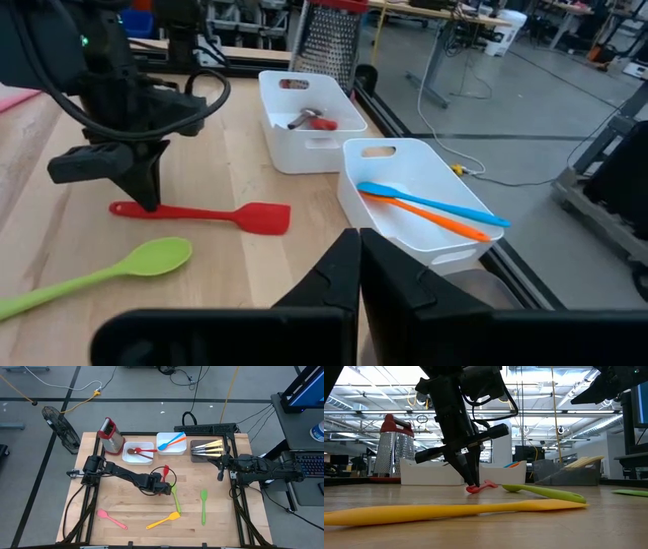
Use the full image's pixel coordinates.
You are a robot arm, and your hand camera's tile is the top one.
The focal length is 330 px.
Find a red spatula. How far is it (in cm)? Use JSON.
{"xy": [202, 212], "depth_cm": 40.1}
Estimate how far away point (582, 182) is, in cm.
206.0
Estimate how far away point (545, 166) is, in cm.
249.2
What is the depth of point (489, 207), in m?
1.952
